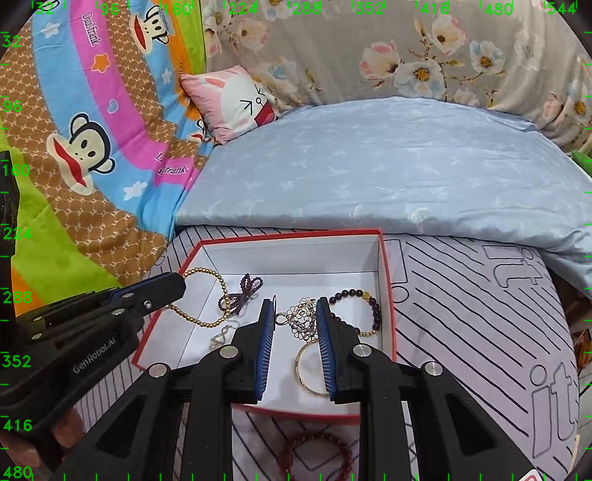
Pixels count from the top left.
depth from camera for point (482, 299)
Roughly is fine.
201 mm
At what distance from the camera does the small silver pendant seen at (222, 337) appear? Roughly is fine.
245 mm
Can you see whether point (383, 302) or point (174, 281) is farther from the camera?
point (383, 302)
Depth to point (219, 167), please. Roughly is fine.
595 mm
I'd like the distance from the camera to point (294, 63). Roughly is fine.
807 mm
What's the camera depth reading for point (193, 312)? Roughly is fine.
268 mm
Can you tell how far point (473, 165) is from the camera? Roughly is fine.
370 mm
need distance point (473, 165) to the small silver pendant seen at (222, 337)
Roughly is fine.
540 mm
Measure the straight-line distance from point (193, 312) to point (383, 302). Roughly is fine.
223 mm
